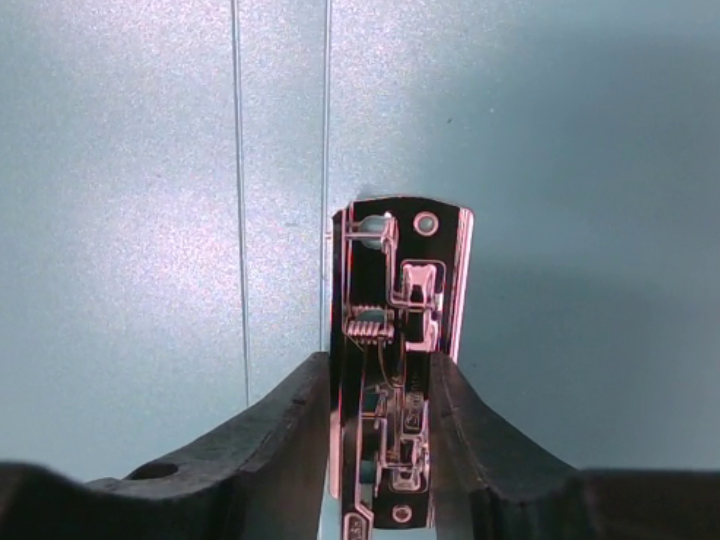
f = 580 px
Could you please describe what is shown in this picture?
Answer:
The picture shows a shiny metal clip mechanism with a coiled spring on a pale blue surface with two parallel creases, with dark gripper fingers at the lower edge.
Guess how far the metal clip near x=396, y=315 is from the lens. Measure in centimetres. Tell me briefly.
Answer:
The estimated depth of the metal clip near x=396, y=315 from the camera is 13.6 centimeters.
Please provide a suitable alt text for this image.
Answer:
A gripper's dark fingers at a shiny metal spring mechanism on a pale blue creased surface.
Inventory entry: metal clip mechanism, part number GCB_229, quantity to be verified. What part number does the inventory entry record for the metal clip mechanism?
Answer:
GCB_229
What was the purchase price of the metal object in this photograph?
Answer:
The photograph cannot show that.
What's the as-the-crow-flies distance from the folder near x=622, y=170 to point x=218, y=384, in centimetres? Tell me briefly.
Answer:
distance from the folder near x=622, y=170 to point x=218, y=384 is roughly 11.9 centimeters
